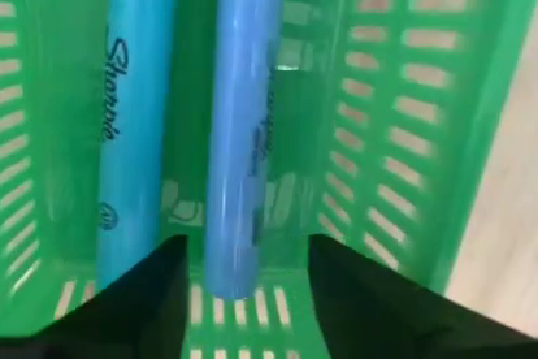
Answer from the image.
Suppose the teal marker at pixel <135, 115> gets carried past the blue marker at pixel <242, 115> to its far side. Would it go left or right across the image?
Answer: right
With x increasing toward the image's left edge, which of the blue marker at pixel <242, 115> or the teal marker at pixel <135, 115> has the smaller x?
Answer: the blue marker
